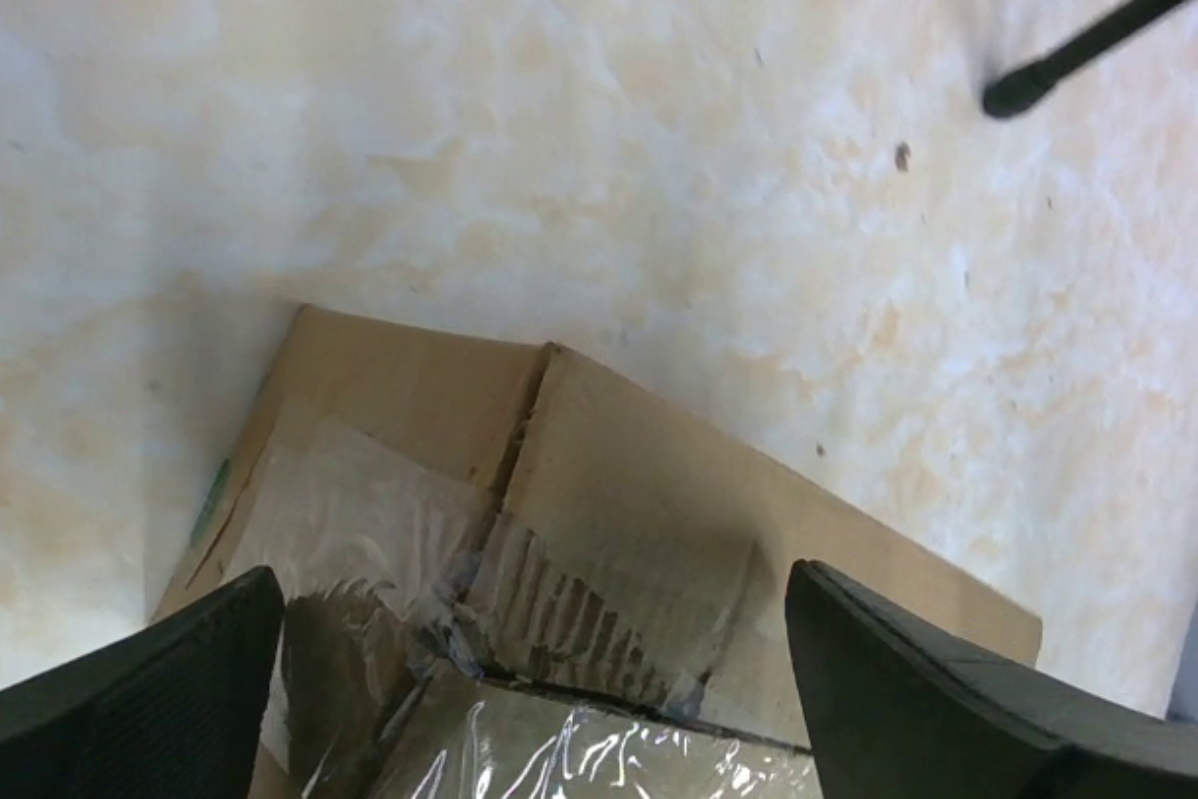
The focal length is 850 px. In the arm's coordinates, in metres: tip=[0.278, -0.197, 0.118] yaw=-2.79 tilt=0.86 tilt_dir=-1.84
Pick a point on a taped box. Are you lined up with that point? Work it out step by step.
Taped box: at (534, 776)
Where the gripper would land if lowered vertically: (539, 582)
Gap right in the image ≈ -0.016 m
Gap up in the image ≈ -0.021 m
Image right, in the arm's axes = (cos(yaw), sin(yaw)) = (cos(-2.79), sin(-2.79)) = (-0.939, -0.344)
Image up, in the arm's axes = (-sin(yaw), cos(yaw)) = (0.344, -0.939)
Move = gap right × image right + gap up × image up = -0.016 × (-0.939, -0.344) + (-0.021) × (0.344, -0.939) = (0.008, 0.025) m
Target = tip + move = (0.278, -0.197) + (0.008, 0.025) = (0.286, -0.172) m
Length of the move = √(0.008² + 0.025²) = 0.026 m
Lined up (within 0.02 m)? 0.026 ≥ 0.02, so no
